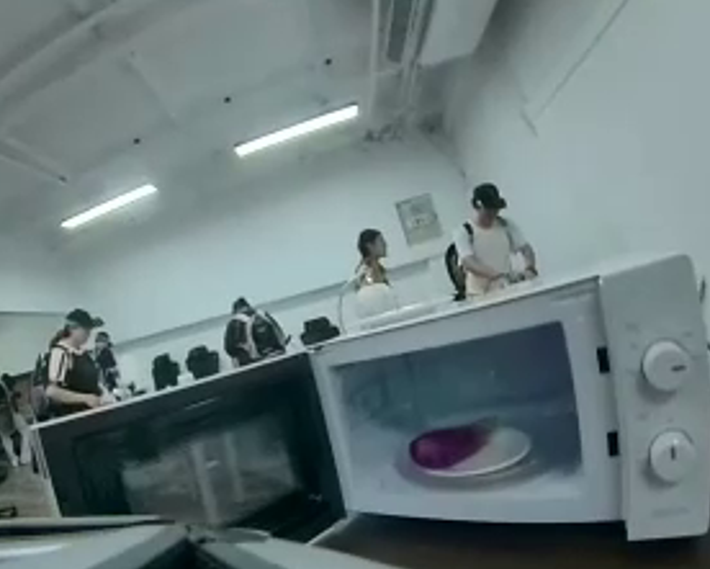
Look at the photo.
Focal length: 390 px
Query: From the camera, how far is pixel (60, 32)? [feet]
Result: 6.6
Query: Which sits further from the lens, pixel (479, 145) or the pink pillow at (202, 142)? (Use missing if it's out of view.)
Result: missing
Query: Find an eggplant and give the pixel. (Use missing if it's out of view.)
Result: (456, 441)
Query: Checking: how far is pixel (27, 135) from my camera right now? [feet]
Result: 8.6
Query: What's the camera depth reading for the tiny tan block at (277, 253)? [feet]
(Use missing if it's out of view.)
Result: missing
